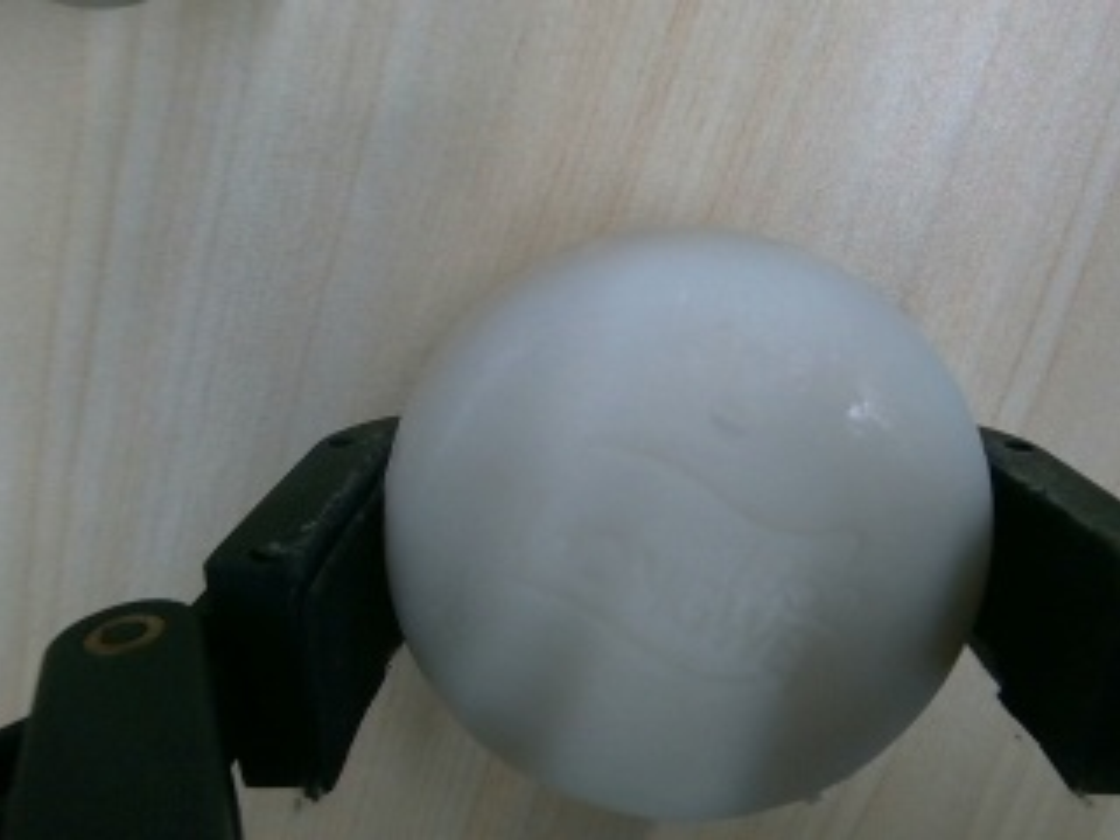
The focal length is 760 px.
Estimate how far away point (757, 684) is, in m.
0.07
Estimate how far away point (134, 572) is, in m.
0.12
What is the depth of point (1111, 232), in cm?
11.4
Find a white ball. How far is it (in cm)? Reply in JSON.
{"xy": [691, 512], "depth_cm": 7.0}
